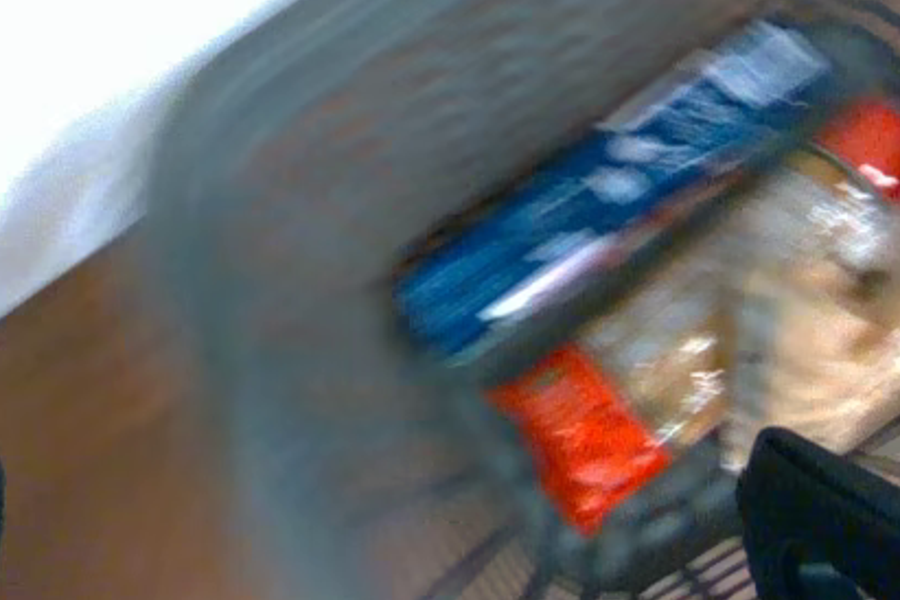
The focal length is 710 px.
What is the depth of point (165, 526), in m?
0.51
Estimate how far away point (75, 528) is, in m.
0.52
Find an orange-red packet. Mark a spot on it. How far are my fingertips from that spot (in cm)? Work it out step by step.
Where the fingertips would meet: pixel (387, 472), depth ≈ 9.5 cm
Orange-red packet: pixel (598, 456), depth ≈ 40.3 cm
Ahead = object depth − fingertip depth = 40.3 − 9.5 = 30.8 cm
Right of the fingertips ≈ 11.7 cm
Down from the fingertips ≈ 10.0 cm
Straight-line distance = √(ahead² + right² + down²) = √(30.8² + 11.7² + 10.0²) = 34.4 cm
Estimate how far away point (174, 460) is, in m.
0.52
